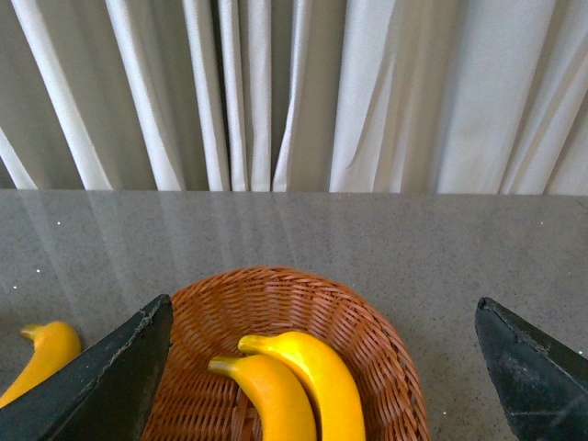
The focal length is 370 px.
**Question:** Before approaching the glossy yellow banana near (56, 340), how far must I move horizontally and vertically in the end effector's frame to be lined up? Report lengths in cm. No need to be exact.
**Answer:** It's 23 centimetres left and 19 centimetres down.

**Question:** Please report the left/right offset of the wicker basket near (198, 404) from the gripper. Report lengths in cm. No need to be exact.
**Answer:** Around 9 centimetres left.

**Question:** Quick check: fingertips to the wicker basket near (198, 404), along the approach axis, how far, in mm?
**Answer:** I'd say 112 millimetres.

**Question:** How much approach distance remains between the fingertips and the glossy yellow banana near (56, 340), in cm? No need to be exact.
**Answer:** Close to 16 centimetres.

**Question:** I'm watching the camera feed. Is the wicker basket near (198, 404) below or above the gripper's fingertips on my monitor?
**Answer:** The wicker basket near (198, 404) appears below the gripper's fingertips in the picture.

